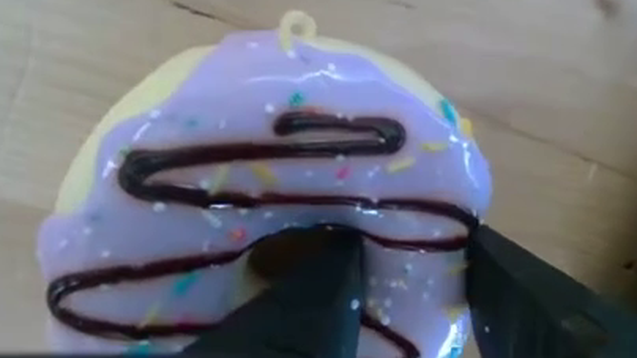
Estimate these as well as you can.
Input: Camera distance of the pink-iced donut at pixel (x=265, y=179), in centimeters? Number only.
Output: 8.6
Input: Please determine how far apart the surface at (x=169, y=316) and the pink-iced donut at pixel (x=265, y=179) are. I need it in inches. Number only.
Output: 1.1
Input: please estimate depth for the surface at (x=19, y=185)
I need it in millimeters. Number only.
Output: 111
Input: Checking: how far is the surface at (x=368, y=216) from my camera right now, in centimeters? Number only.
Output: 9.1
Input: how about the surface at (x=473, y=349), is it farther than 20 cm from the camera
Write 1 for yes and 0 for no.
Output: 0
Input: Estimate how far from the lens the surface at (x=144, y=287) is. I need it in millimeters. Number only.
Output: 89
